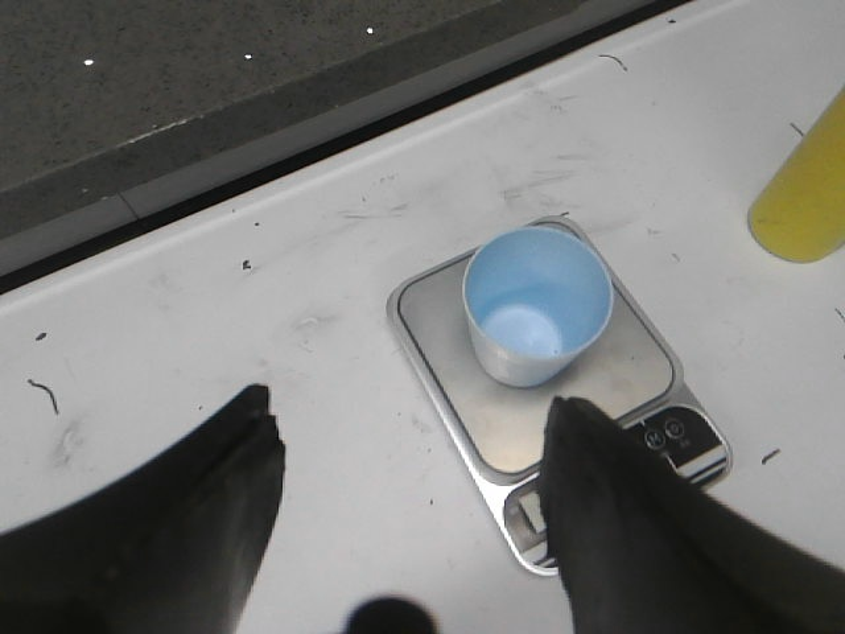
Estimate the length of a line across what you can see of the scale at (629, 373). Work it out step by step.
Real size ≈ 14.3 cm
Edge pixels: (455, 441), (653, 328)
Apparent size = √((653 - 455)² + (441 - 328)²) = 228 px
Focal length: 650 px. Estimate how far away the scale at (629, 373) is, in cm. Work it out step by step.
Distance from the camera = focal length · real size / apparent size = 650 · 14.3 / 228 = 40.8 cm
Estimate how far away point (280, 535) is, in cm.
39.0
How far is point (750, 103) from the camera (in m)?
0.533
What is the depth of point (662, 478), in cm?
8.6
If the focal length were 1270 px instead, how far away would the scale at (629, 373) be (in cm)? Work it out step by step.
Distance from the camera = focal length · real size / apparent size = 1270 · 14.3 / 228 = 79.7 cm
